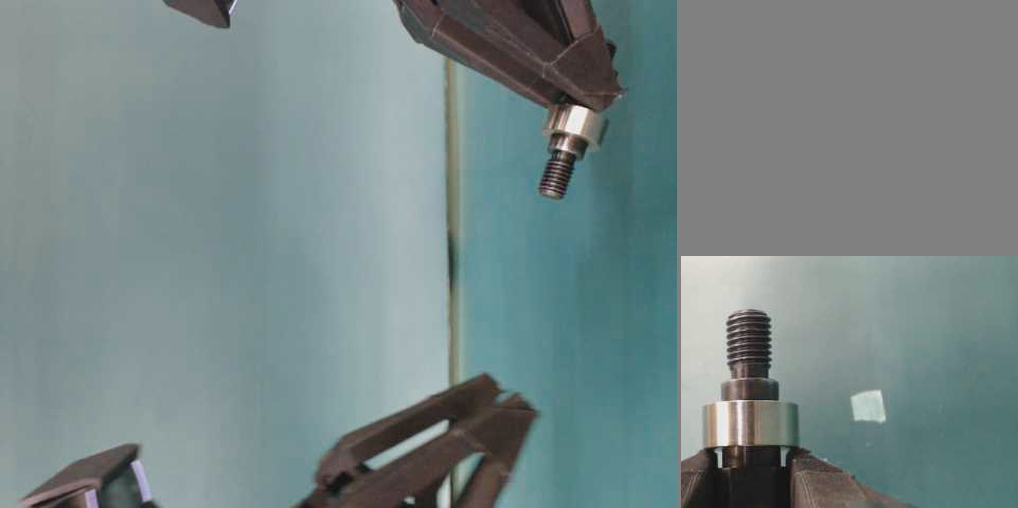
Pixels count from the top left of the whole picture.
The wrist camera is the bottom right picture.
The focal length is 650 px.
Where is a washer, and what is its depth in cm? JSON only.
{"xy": [751, 423], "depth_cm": 15.7}
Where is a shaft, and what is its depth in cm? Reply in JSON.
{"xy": [751, 367], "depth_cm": 16.2}
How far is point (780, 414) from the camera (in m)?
0.159
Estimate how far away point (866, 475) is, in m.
0.227
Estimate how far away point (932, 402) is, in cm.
23.4
